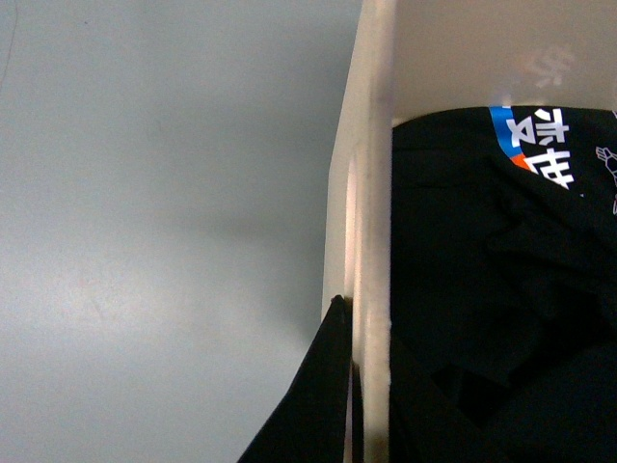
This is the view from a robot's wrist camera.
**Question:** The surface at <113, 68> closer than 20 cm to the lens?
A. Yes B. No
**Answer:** B. No

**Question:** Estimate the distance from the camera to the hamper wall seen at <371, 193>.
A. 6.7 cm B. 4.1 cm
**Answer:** A. 6.7 cm

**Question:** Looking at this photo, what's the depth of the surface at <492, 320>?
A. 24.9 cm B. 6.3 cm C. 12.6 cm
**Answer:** A. 24.9 cm

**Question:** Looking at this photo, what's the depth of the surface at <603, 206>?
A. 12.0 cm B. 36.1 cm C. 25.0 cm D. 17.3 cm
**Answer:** C. 25.0 cm

